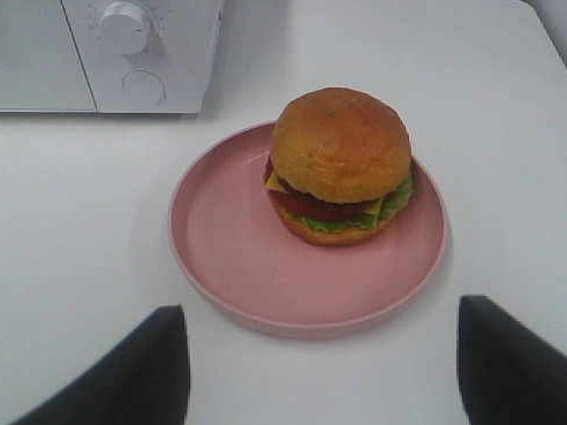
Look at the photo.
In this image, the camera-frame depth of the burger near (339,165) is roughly 38.4 centimetres.
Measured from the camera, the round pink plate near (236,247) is 44.5 centimetres away.
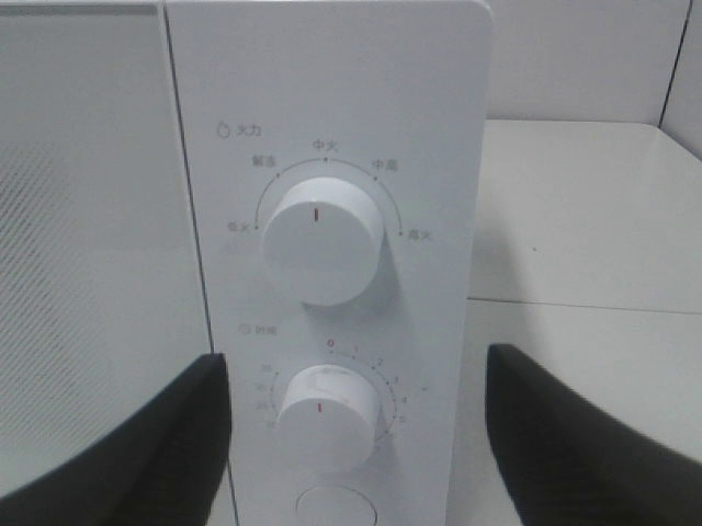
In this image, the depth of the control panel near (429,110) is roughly 16.1 centimetres.
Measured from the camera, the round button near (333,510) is 24.1 centimetres away.
